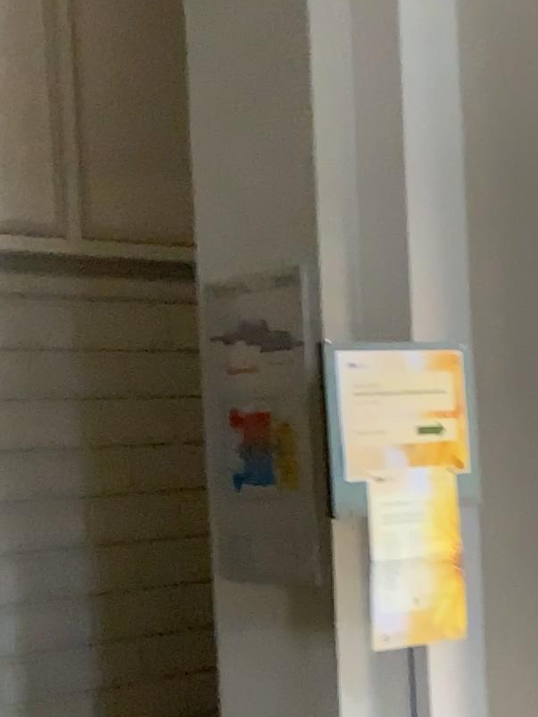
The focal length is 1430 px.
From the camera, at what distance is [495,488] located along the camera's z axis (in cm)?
400

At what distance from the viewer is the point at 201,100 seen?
4262 millimetres

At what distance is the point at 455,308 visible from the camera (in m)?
4.06

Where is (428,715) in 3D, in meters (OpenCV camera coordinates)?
(0.44, 0.98, 3.86)

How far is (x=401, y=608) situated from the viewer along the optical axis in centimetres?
338

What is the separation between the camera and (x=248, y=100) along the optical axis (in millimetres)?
4220

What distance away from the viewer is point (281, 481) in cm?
413

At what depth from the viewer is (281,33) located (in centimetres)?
419

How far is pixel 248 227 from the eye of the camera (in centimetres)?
422

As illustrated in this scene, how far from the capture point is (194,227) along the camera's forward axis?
14.2 feet
